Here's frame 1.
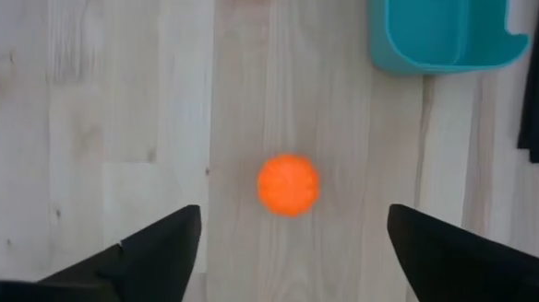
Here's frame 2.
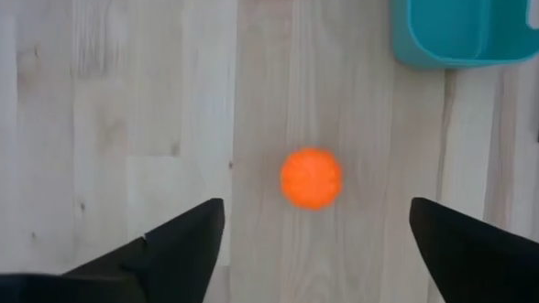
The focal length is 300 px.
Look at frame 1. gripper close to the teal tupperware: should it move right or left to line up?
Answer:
right
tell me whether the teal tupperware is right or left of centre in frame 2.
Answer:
right
